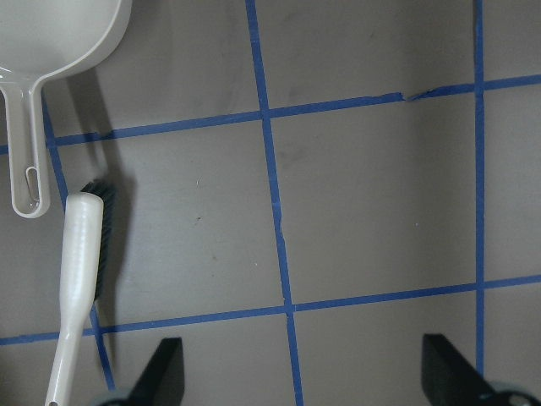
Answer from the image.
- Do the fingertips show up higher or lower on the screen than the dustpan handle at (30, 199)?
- lower
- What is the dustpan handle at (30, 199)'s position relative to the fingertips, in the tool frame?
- 0.243 m to the left, 0.040 m up and 0.214 m forward
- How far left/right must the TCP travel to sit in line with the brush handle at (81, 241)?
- 0.212 m to the left
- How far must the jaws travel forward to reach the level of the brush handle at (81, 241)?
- about 0.245 m
